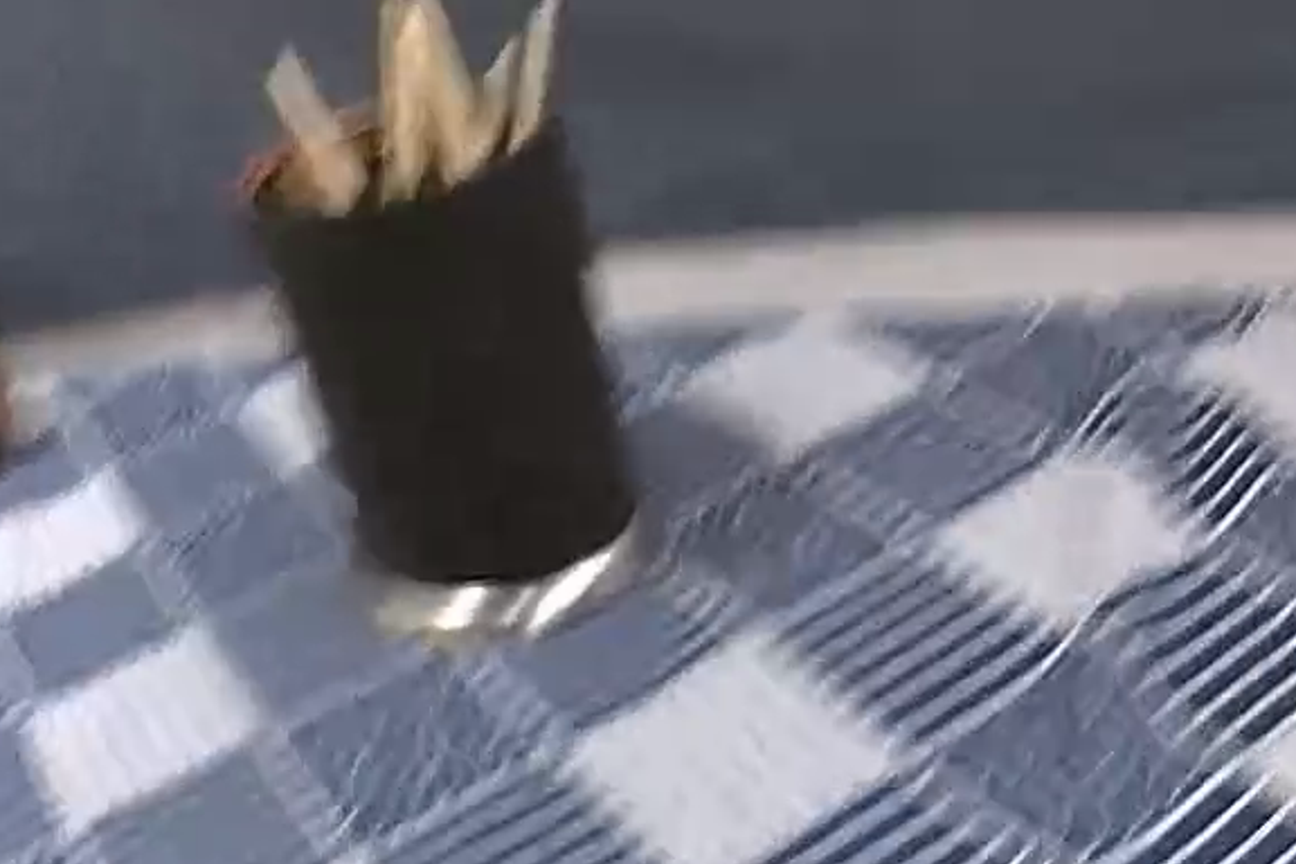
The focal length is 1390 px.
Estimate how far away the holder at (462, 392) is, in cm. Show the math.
Physical size ≈ 9.4 cm
Opposite edges: (319, 410), (595, 337)
Size in pixels = sqrt((595 - 319)^2 + (410 - 337)^2) = 285 px
Distance from the camera = focal length * physical size / size in pixels = 1390 * 9.4 / 285 = 45.8 cm
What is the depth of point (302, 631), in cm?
51.3
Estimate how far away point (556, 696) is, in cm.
45.6
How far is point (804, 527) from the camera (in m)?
0.49
